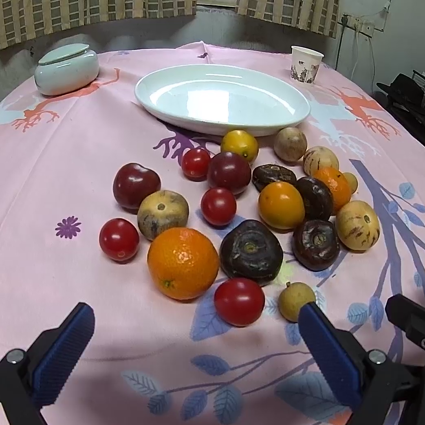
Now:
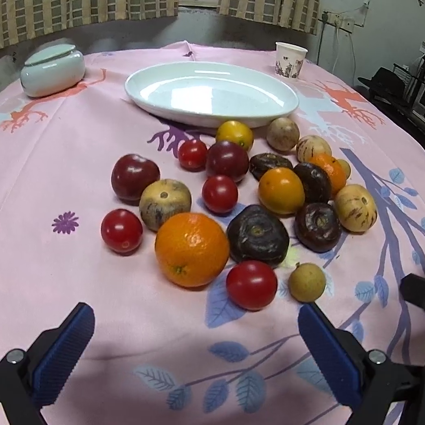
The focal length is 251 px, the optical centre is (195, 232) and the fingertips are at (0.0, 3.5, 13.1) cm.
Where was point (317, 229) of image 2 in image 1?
[313, 247]
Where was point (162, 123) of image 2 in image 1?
[169, 129]
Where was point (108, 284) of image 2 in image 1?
[105, 289]
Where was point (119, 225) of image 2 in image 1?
[116, 234]
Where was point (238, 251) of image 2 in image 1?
[230, 266]
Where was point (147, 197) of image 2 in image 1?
[145, 209]
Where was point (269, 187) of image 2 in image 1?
[268, 202]
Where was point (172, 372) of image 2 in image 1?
[156, 379]
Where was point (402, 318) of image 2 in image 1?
[394, 343]
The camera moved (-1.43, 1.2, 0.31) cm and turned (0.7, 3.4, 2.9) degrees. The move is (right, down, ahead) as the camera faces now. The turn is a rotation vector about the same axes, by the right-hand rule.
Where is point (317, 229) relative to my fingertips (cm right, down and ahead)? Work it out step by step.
Same point in image 1: (313, 247)
Lens distortion: large, but it has little effect on this depth
With the camera's turn undone = (313, 247) rotated by (-0.7, -3.4, -2.9) degrees = (296, 244)
Parallax in x = 296 - 317 = -21 px
Pixels from centre = 296 - 195 = 101 px
Depth = (focal length * move right - pixels from centre * move ahead) / parallax = (251 * (-1.43) - 101 * 0.31) / (-21) = (-358.93 - 31.31) / (-21) = -390.24 / (-21) = 18.6 cm
Right of the camera ≈ 9.9 cm
Down from the camera ≈ -0.2 cm
From the fingertips = (right, down, depth) - fingertips = (9.9, -0.2, 18.6) - (0.0, 3.5, 13.1) = (9.9, -3.7, 5.5) cm
Would closing now pinch that exact spot? no
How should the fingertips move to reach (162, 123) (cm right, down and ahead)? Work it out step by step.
Same point in image 1: (169, 129)
Lens distortion: large, but it has little effect on this depth
With the camera's turn undone = (169, 129) rotated by (-0.7, -3.4, -2.9) degrees = (149, 134)
Parallax in x = 149 - 162 = -13 px
Pixels from centre = 149 - 195 = -46 px
Depth = (focal length * move right - pixels from centre * move ahead) / parallax = (251 * (-1.43) - (-46) * 0.31) / (-13) = (-358.93 - (-14.26)) / (-13) = -344.67 / (-13) = 26.5 cm
Right of the camera ≈ -3.7 cm
Down from the camera ≈ -12.3 cm
From the fingertips = (right, down, depth) - fingertips = (-3.7, -12.3, 26.5) - (0.0, 3.5, 13.1) = (-3.7, -15.8, 13.4) cm
Would closing now pinch that exact spot? no
